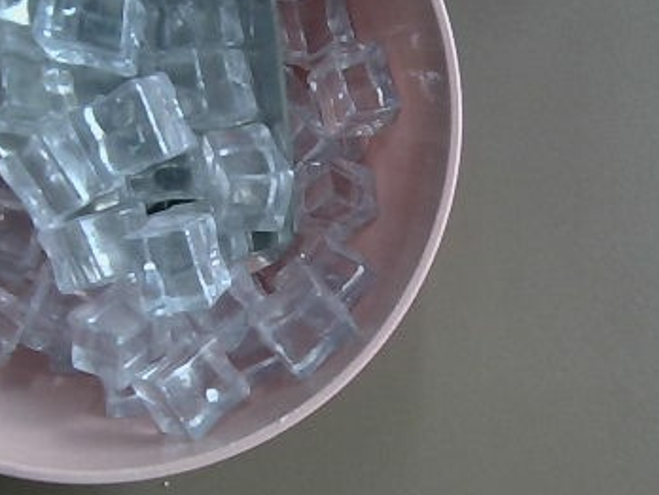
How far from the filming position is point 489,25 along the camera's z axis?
0.35m

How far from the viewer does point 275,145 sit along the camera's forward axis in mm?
253

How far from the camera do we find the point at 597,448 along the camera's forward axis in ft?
1.11

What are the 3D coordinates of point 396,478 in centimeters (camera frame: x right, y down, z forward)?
(2.6, 9.0, 33.3)

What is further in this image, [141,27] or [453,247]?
[453,247]

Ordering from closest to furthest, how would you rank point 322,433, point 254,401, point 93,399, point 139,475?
1. point 139,475
2. point 254,401
3. point 93,399
4. point 322,433

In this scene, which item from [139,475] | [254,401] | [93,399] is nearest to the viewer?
[139,475]

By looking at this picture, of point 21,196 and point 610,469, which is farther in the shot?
point 610,469

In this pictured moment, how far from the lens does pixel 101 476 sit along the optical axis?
0.24 meters

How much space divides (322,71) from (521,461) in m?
0.17

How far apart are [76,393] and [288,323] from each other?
78 mm

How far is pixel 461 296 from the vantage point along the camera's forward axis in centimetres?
33.9

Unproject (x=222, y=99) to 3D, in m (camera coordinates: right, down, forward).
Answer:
(-0.030, -0.041, 0.254)

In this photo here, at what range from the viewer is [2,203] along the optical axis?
0.917ft

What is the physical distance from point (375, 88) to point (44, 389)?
0.14 metres

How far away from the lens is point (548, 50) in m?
0.35

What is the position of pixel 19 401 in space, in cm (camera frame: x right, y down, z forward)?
(-9.7, 4.8, 27.7)

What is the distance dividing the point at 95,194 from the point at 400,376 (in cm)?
14.2

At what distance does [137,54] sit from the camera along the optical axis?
24.9 cm

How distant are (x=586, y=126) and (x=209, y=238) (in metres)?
0.17

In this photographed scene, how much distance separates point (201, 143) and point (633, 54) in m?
0.19

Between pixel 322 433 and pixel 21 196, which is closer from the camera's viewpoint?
pixel 21 196

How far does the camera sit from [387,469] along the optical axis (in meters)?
0.33
